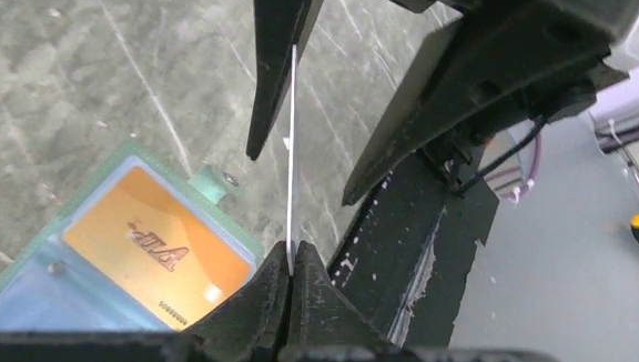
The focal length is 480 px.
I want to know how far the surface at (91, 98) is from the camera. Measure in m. Around 0.264 m
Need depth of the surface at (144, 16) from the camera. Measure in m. Around 0.303 m
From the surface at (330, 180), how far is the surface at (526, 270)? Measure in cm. Around 24.9 cm
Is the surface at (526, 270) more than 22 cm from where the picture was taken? Yes
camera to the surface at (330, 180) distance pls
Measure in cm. Around 35.4 cm
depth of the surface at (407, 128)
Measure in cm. Around 15.8 cm
